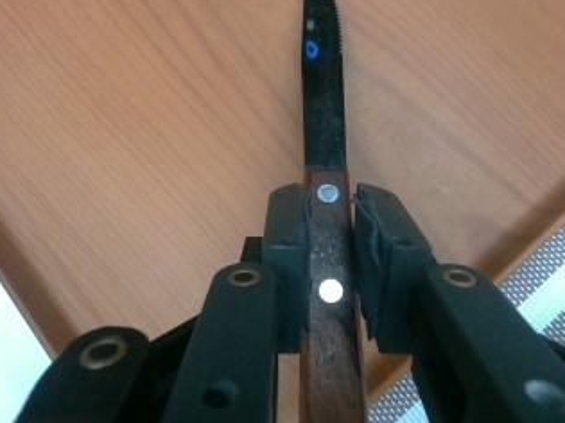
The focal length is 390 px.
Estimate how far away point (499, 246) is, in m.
0.140
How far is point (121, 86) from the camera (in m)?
0.159
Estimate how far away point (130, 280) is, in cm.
14.3
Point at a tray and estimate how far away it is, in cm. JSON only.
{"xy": [110, 104], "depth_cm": 15.7}
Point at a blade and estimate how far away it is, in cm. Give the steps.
Position in the image: (323, 144)
Opposite edges: (304, 81), (341, 80)
Size in the image = sqrt((341 - 304)^2 + (81 - 80)^2) = 37 px
True size ≈ 1.2 cm
Distance = focal length * true size / size in the image = 390 * 1.2 / 37 = 12.6 cm
